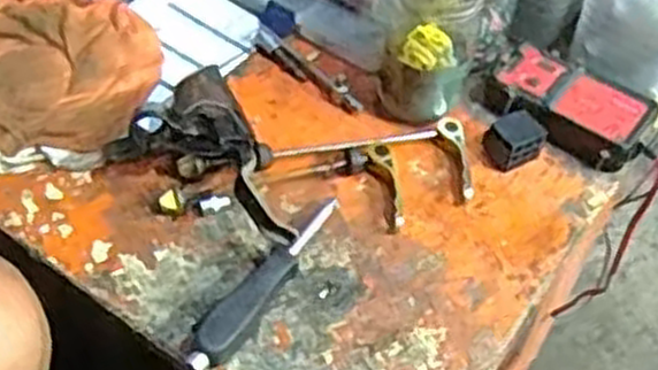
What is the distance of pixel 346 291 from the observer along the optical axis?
56.4 cm

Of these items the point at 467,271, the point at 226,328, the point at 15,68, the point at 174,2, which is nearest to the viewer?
the point at 226,328

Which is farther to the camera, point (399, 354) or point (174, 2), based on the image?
point (174, 2)

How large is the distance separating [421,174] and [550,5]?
172 millimetres

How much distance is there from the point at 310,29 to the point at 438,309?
0.821 ft

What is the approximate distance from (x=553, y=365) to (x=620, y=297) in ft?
0.47

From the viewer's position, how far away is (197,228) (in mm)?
585

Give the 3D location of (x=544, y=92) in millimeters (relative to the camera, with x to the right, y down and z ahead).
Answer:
(149, -64, 647)

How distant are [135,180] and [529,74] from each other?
11.23 inches

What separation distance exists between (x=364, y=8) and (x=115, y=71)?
0.19 m

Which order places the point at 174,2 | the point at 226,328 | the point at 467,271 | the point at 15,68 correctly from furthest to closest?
1. the point at 174,2
2. the point at 15,68
3. the point at 467,271
4. the point at 226,328

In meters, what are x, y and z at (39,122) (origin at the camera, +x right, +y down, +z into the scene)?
(-0.199, -0.043, 0.624)

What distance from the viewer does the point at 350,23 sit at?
688mm

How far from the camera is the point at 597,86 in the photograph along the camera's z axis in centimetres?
65.1

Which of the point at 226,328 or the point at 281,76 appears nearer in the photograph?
the point at 226,328

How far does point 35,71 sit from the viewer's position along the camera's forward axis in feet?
2.12

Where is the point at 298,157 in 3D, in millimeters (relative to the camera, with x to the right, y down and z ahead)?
(-21, -18, 617)

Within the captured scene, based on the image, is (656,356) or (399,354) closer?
(399,354)

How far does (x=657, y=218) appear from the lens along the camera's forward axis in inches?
48.40

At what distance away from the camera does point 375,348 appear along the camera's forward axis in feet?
1.77

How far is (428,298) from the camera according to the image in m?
0.56

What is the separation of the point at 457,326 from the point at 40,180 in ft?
0.93

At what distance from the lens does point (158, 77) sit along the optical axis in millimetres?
656
